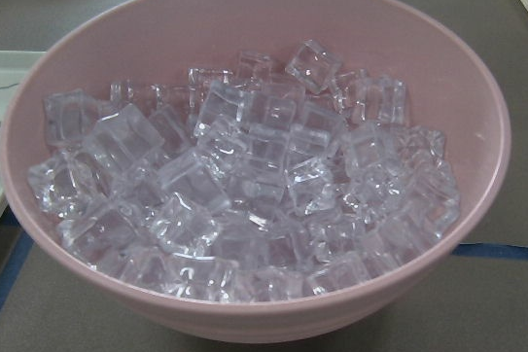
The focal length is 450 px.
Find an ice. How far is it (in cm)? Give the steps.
Pixel: (313, 65)
Endpoints: (296, 53), (330, 78)
Span in pixels = sqrt((330 - 296)^2 + (78 - 53)^2) = 42 px
True span: about 2.5 cm
Distance from the camera = focal length * true span / span in pixels = 450 * 2.5 / 42 = 26.8 cm
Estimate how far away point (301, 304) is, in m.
0.129
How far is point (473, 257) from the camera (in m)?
0.252
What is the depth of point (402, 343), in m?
0.222
